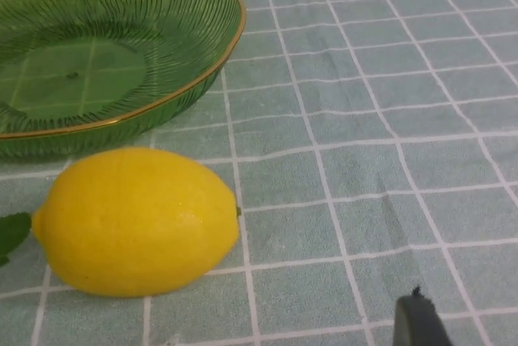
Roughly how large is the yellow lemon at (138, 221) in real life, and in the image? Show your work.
Actual size ≈ 8.6 cm
Edge pixels: (34, 233), (236, 210)
Size in pixels = √((236 - 34)² + (233 - 210)²) = 203 px
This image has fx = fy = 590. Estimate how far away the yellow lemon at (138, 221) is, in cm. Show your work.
Depth = focal length × actual size / size in pixels = 590 × 8.6 / 203 = 25.0 cm
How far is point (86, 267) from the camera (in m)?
0.24
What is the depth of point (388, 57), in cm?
41.6
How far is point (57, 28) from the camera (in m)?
0.46
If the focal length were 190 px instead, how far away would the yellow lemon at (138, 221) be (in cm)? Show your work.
Depth = focal length × actual size / size in pixels = 190 × 8.6 / 203 = 8.0 cm
